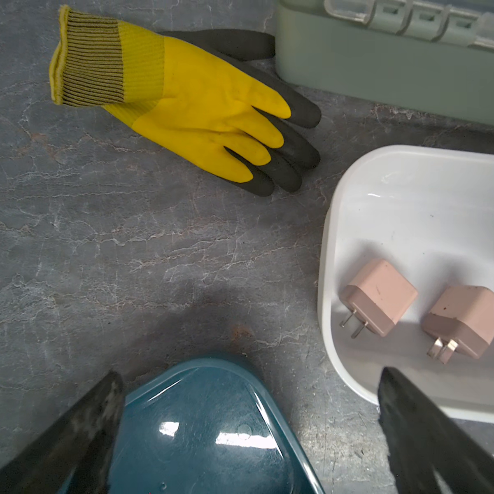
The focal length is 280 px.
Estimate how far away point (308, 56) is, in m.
0.209
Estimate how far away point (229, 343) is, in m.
0.241
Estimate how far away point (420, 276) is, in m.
0.243
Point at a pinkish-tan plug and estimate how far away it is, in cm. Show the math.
Position in the image: (466, 316)
Edge pixels: (435, 358), (489, 289)
Span in the image = sqrt((489 - 435)^2 + (358 - 289)^2) = 88 px
Actual span: about 6.3 cm
Depth = focal length * actual span / span in the image = 280 * 6.3 / 88 = 20.0 cm
